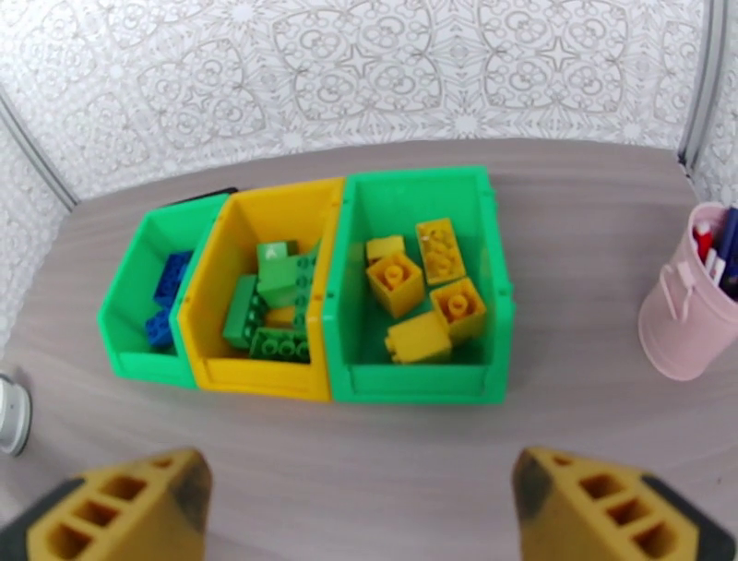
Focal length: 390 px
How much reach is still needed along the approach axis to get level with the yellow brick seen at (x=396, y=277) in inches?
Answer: 8.5 inches
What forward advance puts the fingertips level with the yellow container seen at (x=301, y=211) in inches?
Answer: 11.3 inches
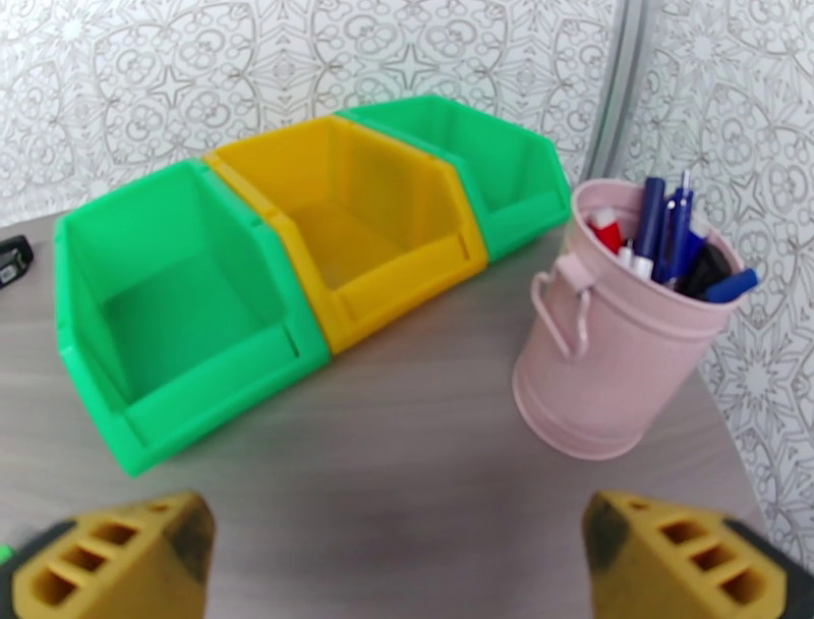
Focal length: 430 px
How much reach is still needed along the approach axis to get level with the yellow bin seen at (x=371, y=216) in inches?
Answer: 10.6 inches
